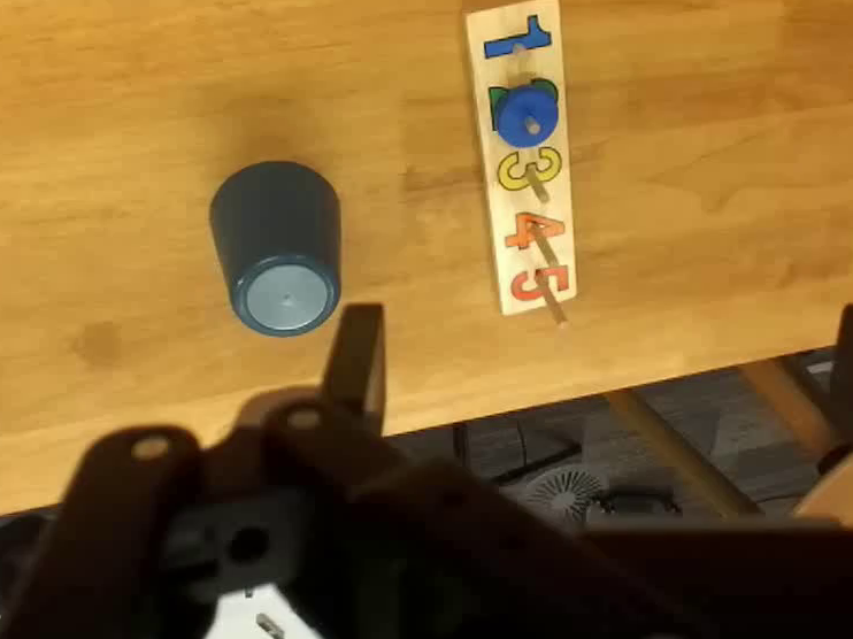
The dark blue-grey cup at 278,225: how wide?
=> 68 mm.
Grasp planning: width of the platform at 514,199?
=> 54 mm.
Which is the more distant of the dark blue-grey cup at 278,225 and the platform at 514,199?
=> The platform.
